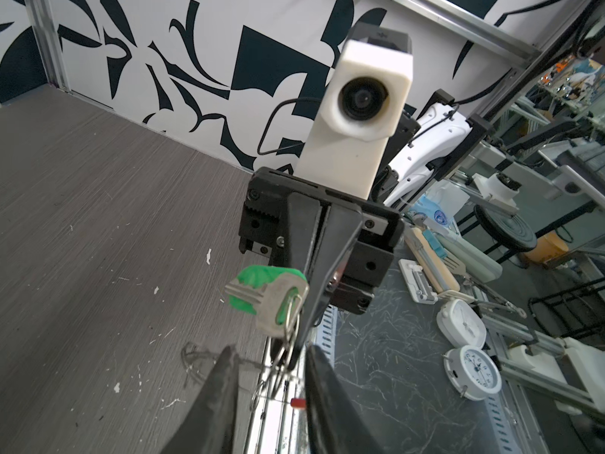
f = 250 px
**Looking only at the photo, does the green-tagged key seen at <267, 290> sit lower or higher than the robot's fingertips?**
Higher.

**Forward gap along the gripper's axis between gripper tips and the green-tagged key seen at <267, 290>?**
0.8 inches.

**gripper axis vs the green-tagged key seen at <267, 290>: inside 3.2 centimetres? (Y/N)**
Y.

